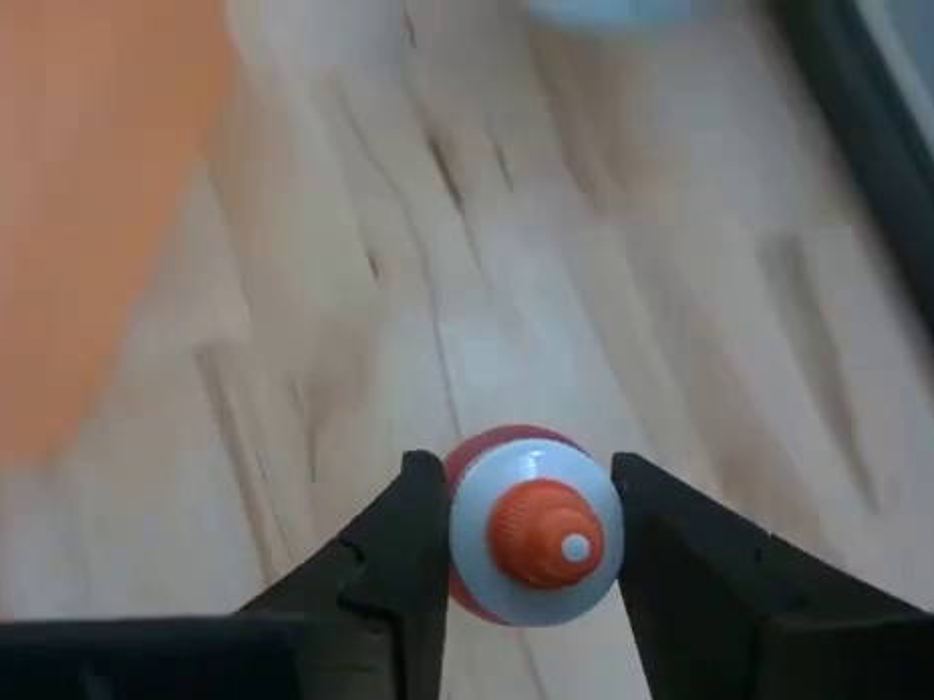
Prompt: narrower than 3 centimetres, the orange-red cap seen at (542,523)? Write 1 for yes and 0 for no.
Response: 1

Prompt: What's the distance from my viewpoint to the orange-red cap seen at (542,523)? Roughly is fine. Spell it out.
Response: nine centimetres

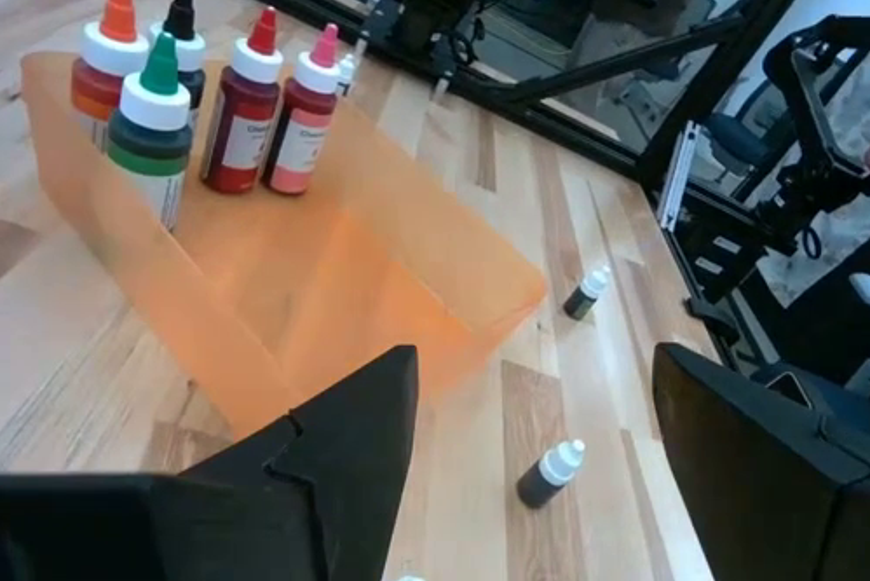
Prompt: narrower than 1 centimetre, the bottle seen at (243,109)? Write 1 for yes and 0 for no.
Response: 0

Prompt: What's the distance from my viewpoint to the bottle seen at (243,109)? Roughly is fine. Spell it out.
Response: thirty-four centimetres

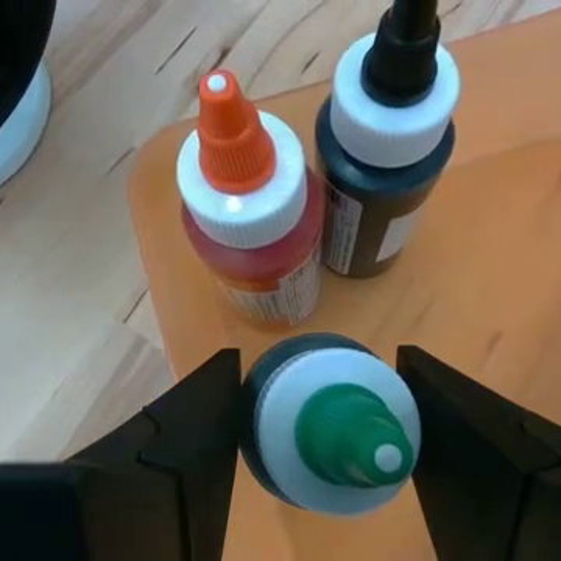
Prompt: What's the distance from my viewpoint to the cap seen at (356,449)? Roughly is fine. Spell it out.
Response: seven centimetres

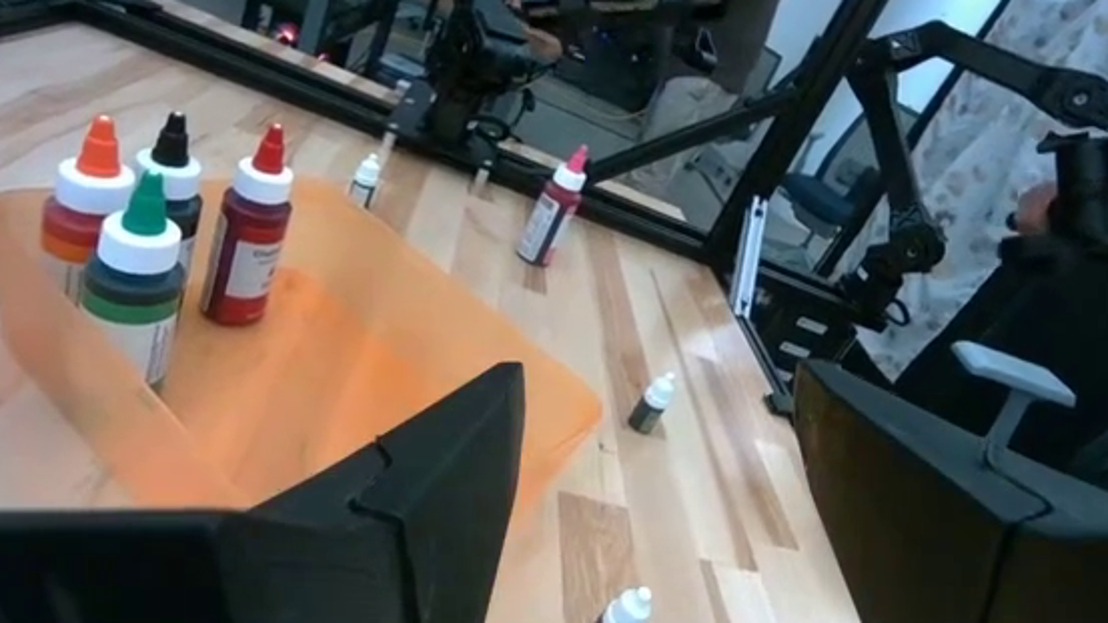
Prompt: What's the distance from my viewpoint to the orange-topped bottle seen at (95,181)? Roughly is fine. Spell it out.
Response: twenty-eight centimetres

